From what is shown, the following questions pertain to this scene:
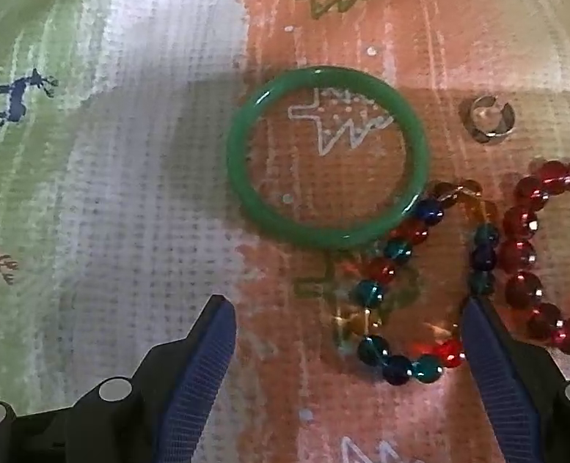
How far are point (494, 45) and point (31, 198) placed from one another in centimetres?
20.4

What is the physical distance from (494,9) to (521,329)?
0.490ft

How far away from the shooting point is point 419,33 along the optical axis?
0.176 metres

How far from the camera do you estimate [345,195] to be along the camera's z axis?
0.511 feet

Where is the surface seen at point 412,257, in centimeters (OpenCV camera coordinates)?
(4.3, 0.9, 14.8)

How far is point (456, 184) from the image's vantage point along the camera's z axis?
0.511 feet

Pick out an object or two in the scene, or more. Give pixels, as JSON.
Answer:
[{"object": "small silver ring", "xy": [490, 119]}, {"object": "multicolour bead bracelet", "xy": [417, 288]}, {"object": "red bead bracelet", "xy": [563, 256]}, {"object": "green bangle", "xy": [327, 157]}]

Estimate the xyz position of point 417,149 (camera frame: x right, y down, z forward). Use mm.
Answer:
(48, -30, 158)

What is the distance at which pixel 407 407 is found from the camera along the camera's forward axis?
0.131 meters

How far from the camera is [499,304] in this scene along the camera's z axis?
0.140 m

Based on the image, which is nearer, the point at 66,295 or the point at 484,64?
the point at 66,295

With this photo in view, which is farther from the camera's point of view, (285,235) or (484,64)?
(484,64)

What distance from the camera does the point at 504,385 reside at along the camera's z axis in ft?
0.269

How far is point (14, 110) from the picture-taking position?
166 millimetres

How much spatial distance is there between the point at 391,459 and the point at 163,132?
0.138 meters

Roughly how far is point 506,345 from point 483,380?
0.013 metres

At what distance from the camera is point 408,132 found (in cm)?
16.2

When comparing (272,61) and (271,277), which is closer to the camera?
(271,277)
